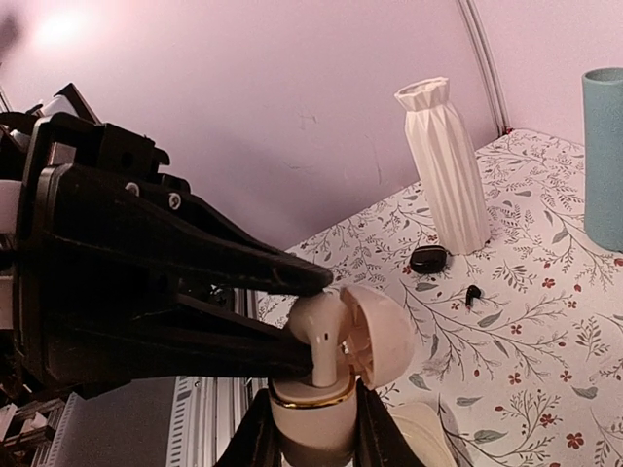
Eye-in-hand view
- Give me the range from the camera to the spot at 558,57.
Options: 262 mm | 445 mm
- 445 mm
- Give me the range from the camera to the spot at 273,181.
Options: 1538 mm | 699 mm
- 699 mm
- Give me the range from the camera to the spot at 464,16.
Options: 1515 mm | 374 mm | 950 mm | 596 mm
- 596 mm
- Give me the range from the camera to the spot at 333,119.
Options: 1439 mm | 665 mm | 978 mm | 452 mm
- 665 mm
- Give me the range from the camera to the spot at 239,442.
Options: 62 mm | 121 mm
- 62 mm
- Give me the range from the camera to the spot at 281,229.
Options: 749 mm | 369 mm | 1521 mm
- 749 mm
